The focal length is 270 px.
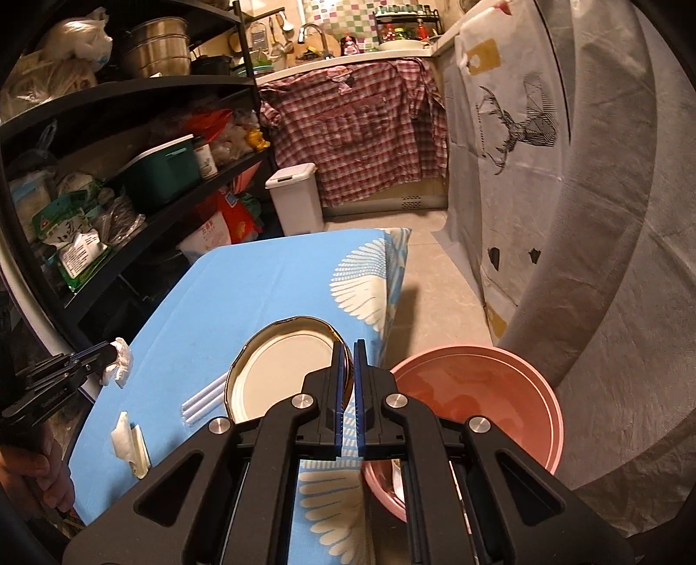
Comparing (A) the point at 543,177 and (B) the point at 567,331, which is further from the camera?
(A) the point at 543,177

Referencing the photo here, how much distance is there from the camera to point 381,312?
379 millimetres

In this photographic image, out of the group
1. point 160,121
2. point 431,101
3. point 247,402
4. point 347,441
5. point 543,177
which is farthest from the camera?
point 431,101

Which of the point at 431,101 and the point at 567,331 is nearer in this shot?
the point at 567,331

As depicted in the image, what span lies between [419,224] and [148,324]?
1157 mm

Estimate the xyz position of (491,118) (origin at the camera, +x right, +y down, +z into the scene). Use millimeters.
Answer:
(273, -317, 382)

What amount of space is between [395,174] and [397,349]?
83.6 cm

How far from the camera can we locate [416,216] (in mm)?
1299

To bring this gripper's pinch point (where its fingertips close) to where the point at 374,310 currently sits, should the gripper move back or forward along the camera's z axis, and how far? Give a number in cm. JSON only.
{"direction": "forward", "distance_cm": 24.4}

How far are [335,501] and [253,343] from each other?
0.17 metres

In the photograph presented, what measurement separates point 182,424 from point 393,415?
324 mm

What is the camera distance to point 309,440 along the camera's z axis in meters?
0.07

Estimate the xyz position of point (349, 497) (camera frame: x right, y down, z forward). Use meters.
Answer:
(0.002, 0.190, 0.183)

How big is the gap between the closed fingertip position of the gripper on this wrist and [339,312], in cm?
25.3

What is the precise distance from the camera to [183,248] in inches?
26.29

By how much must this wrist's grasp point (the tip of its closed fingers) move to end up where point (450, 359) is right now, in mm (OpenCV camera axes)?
(142, 68, 216)

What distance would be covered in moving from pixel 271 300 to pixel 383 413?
384mm

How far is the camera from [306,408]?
7.6 cm

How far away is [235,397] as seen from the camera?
135mm

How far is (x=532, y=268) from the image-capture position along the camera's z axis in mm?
424

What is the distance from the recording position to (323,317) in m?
0.38

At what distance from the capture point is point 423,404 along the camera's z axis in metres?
0.08

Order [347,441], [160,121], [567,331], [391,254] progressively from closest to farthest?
[347,441]
[567,331]
[391,254]
[160,121]

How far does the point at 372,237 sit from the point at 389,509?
0.48 meters

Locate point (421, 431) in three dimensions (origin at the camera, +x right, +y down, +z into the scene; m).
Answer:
(0.021, 0.041, 0.065)

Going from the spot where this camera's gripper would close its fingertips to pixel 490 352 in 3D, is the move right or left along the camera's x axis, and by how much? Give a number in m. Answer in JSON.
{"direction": "right", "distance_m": 0.194}

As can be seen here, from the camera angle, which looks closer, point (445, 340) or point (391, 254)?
point (391, 254)
